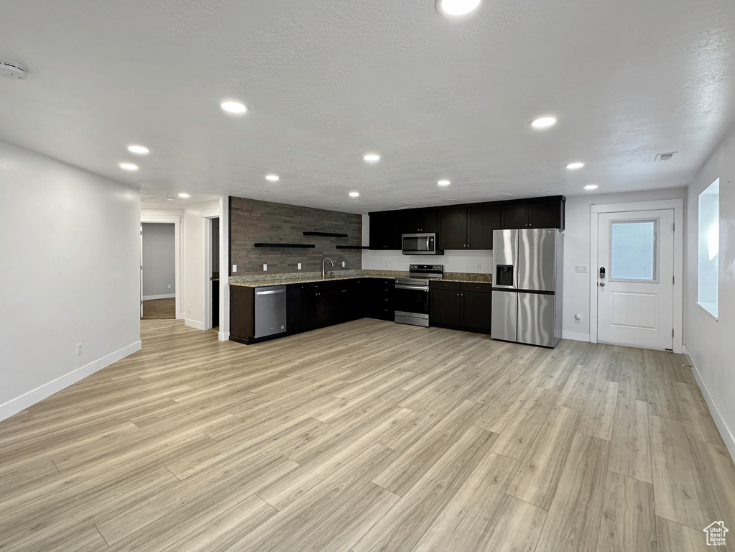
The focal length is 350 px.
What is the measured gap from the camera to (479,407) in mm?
3240

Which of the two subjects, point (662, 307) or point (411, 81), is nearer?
point (411, 81)

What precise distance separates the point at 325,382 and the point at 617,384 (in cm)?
324

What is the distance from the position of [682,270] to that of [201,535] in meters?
6.32

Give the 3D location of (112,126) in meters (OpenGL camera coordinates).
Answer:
(-1.89, 1.10, -2.57)

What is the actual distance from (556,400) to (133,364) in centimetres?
498

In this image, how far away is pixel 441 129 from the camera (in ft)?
8.63

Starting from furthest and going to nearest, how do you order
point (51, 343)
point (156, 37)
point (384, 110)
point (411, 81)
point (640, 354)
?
point (640, 354) → point (51, 343) → point (384, 110) → point (411, 81) → point (156, 37)

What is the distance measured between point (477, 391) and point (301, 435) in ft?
6.20

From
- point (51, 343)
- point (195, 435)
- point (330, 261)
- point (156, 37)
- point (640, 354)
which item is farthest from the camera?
point (330, 261)

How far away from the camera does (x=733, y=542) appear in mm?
1736

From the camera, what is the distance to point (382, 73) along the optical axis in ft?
5.97

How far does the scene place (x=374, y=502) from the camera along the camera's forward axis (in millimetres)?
1986

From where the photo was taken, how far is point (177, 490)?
2.07 m

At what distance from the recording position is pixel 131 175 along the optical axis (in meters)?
4.18

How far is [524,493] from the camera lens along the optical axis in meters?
2.08

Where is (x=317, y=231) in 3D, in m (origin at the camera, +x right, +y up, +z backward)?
(-1.03, 0.93, -7.23)

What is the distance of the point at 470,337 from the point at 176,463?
480 centimetres

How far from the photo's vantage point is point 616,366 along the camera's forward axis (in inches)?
176

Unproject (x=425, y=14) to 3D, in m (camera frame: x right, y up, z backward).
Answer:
(0.23, 1.03, -1.37)

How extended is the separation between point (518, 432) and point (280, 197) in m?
4.70

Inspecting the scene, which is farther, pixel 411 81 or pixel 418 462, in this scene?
pixel 418 462

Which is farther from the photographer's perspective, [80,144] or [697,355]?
[697,355]
